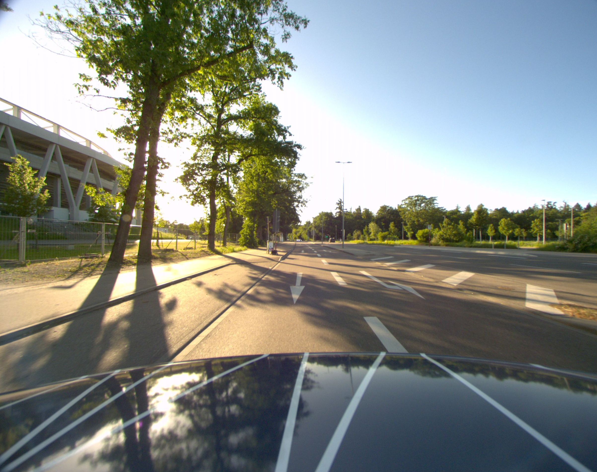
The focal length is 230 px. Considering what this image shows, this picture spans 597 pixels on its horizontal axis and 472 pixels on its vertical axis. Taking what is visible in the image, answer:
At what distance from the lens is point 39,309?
493 cm

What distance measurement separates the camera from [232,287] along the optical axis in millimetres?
7768

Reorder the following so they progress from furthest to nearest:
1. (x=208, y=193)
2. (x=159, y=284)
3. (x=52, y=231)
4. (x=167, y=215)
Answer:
(x=52, y=231)
(x=167, y=215)
(x=208, y=193)
(x=159, y=284)

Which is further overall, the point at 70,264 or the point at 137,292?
the point at 70,264

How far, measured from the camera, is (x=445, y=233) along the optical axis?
36552mm

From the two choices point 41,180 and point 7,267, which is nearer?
point 7,267

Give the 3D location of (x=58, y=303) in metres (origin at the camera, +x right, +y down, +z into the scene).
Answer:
(-5.44, 1.53, 5.33)

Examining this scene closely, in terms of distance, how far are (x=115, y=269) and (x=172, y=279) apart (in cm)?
332

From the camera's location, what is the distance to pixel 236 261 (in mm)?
14615

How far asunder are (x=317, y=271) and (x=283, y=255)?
8.53 meters

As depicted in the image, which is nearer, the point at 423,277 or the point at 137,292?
the point at 137,292

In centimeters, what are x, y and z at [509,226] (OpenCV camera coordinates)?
(4504, -194, 4647)

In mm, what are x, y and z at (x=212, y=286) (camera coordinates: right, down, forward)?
(-2928, 1734, 7824)

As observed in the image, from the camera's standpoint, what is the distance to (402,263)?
1340 cm

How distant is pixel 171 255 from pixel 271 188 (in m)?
23.3

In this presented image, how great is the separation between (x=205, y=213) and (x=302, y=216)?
3491 cm

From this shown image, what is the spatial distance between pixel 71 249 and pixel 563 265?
33.3 metres

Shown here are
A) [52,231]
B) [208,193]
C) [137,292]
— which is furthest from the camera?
[52,231]

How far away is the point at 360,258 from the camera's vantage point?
688 inches

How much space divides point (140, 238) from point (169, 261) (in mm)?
1970

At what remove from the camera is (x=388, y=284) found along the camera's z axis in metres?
7.79

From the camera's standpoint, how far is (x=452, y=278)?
8.64 m

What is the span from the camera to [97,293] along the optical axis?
20.7ft
